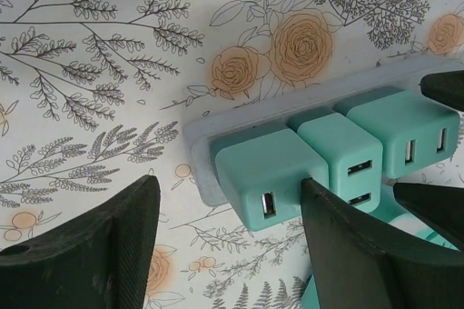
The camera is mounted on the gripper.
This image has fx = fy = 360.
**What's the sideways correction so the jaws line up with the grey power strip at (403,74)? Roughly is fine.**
Right 11 cm

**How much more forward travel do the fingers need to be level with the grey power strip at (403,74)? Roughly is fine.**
9 cm

